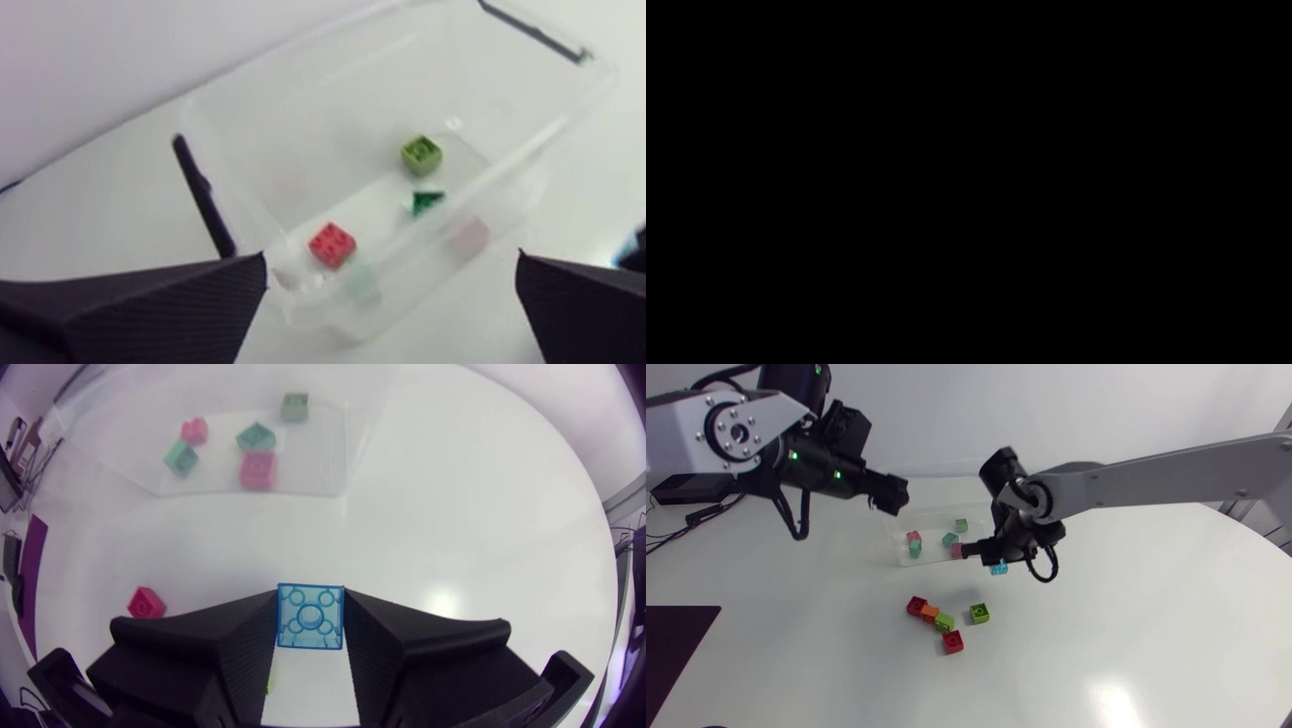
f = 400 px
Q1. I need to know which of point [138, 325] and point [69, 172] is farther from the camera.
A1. Point [69, 172].

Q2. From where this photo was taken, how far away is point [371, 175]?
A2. 414 mm.

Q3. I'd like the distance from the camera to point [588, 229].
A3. 331 mm.

